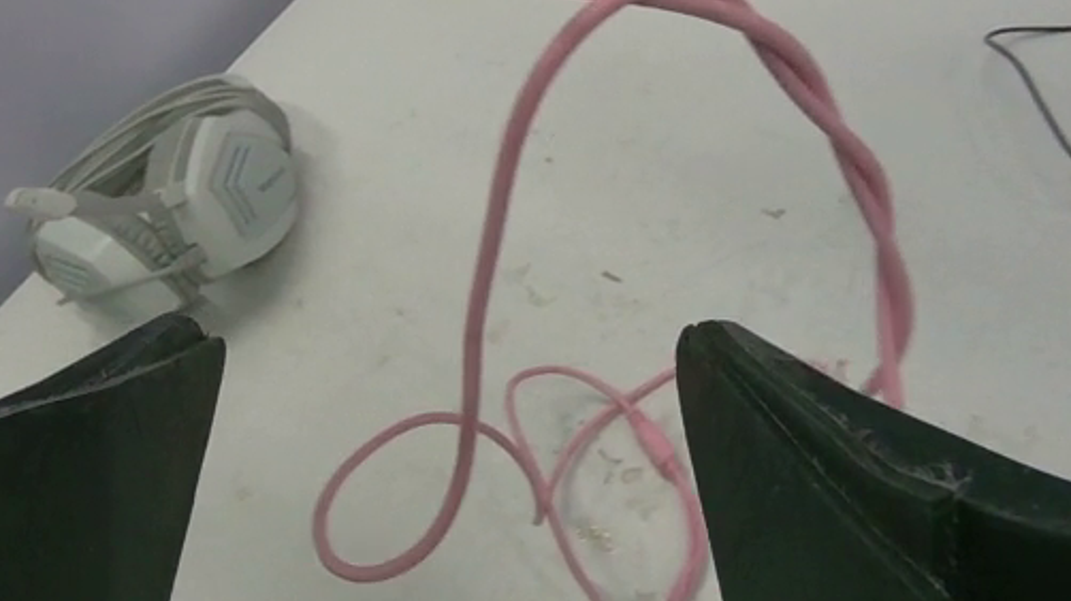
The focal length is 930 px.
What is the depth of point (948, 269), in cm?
43.8
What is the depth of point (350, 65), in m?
0.69
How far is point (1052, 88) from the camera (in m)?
0.47
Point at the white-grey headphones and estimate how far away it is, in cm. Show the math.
Pixel: (171, 205)
Opposite edges: (49, 282), (286, 126)
Apparent size = sqrt((286 - 49)^2 + (282 - 126)^2) = 284 px
True size: about 17.1 cm
Distance = focal length * true size / apparent size = 930 * 17.1 / 284 = 56.0 cm
